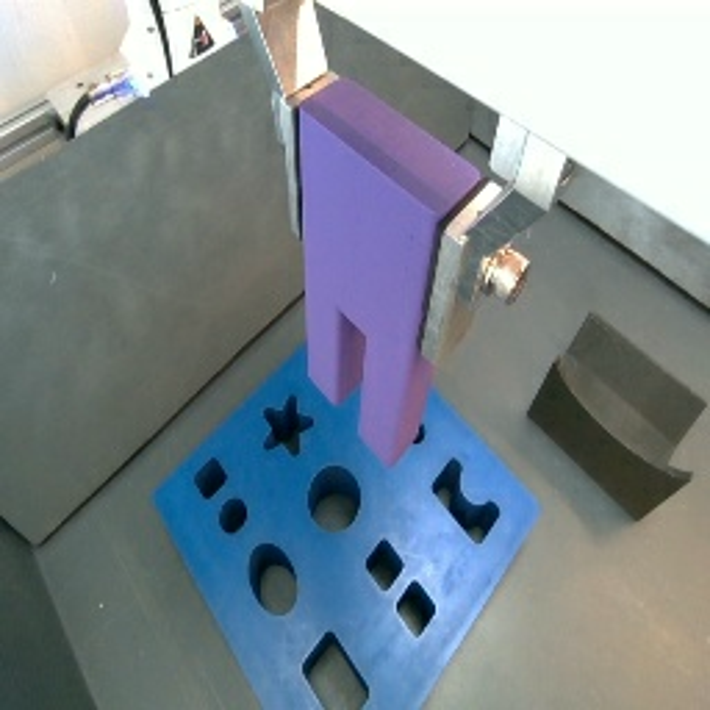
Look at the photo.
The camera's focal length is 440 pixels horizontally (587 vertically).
At which pixel can you see any board, and how far away, in inches? If it isn't there, say "none".
Answer:
[348, 531], 13.4 inches
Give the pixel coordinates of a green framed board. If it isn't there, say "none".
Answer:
none
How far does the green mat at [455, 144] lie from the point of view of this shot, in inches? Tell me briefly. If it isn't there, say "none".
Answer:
none
